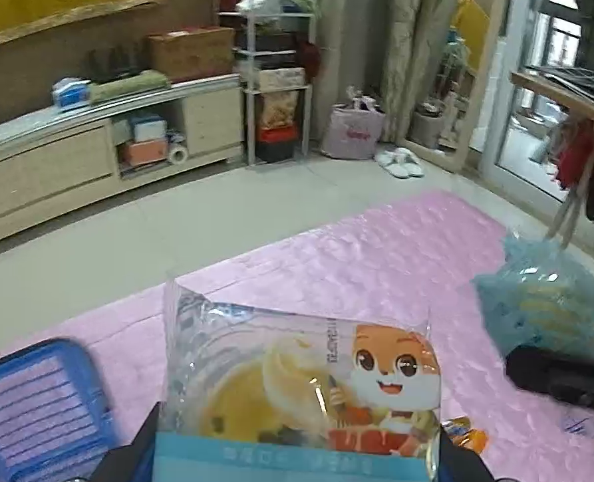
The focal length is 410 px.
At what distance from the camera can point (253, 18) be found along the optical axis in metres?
1.400

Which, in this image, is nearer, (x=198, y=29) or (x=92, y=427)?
(x=92, y=427)

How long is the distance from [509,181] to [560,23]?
1149 millimetres

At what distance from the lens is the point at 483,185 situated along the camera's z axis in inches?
67.63

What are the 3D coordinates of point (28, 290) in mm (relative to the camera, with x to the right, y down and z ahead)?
(-847, 129, 1079)

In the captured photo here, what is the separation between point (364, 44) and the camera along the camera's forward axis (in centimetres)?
167.2

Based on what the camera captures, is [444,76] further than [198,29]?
Yes

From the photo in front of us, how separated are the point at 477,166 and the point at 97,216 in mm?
1663

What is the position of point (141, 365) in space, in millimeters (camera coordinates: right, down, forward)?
(-168, 130, 401)

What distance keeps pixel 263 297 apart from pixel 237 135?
1.283 meters

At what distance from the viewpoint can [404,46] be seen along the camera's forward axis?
5.564 feet

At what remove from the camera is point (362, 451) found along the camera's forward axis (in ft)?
0.285

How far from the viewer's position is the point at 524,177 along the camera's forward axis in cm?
163.7

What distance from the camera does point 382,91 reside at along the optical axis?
184.0cm

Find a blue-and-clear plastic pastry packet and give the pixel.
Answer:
[297,426]

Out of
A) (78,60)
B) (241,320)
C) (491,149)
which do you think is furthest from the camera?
(491,149)

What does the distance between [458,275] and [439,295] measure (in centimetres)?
6.1

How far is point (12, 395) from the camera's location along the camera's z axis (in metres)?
0.284
